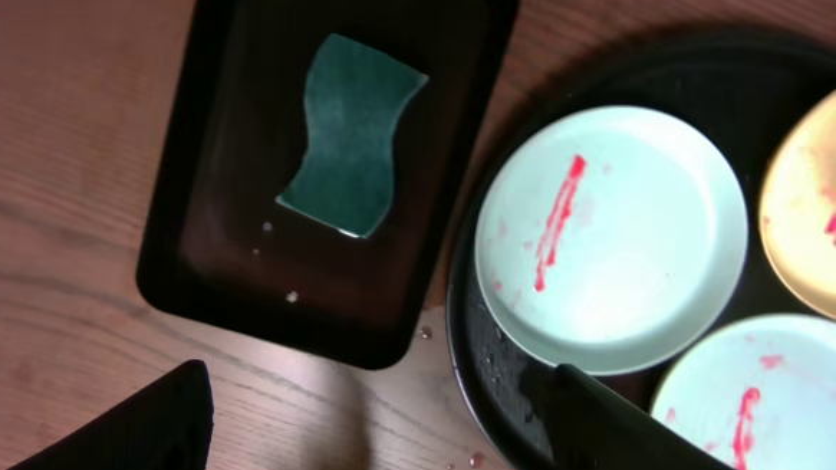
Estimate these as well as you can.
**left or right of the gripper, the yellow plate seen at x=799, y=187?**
Right, no doubt.

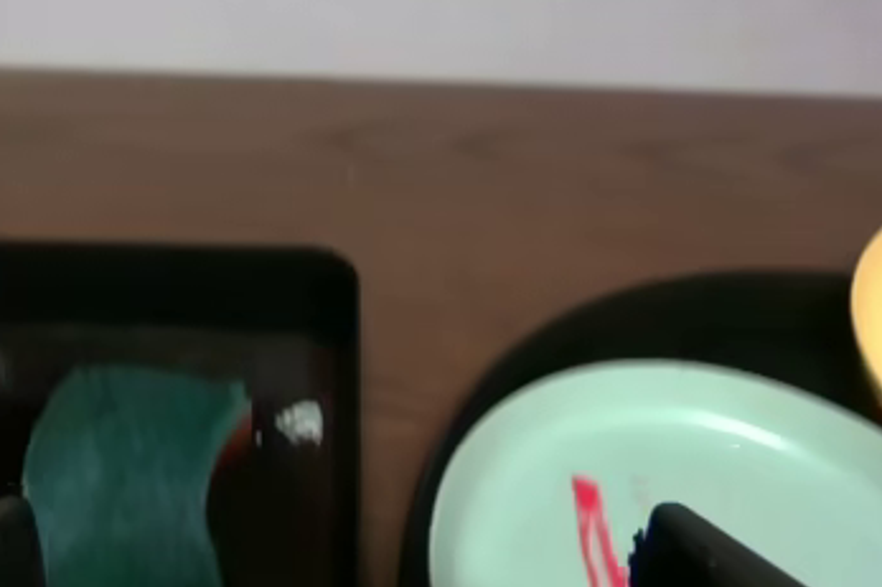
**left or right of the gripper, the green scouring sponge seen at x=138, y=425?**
Left, no doubt.

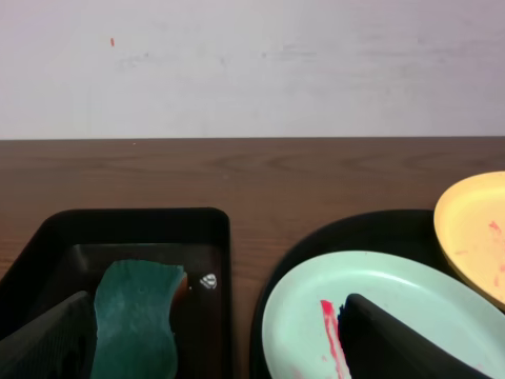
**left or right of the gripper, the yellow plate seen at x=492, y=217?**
Right, no doubt.

